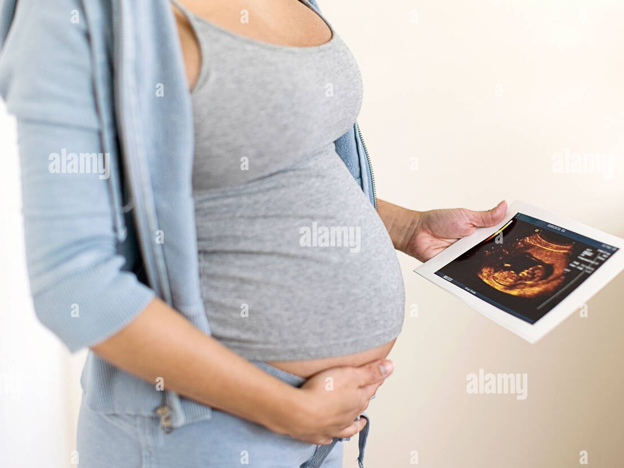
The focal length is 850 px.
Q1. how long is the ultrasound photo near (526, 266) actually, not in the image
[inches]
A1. I make the ultrasound photo near (526, 266) about 6.9 in.

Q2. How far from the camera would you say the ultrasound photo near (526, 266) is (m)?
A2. About 0.813 m.

